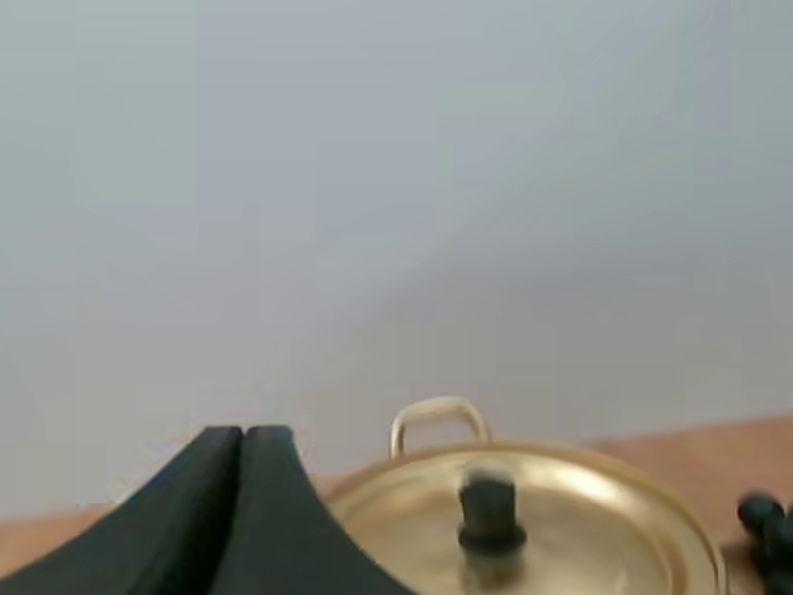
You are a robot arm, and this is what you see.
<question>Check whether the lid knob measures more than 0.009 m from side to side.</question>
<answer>Yes.</answer>
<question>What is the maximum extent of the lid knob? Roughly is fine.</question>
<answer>It measures roughly 0.03 m.</answer>
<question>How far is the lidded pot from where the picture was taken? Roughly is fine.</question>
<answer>Around 0.26 m.</answer>
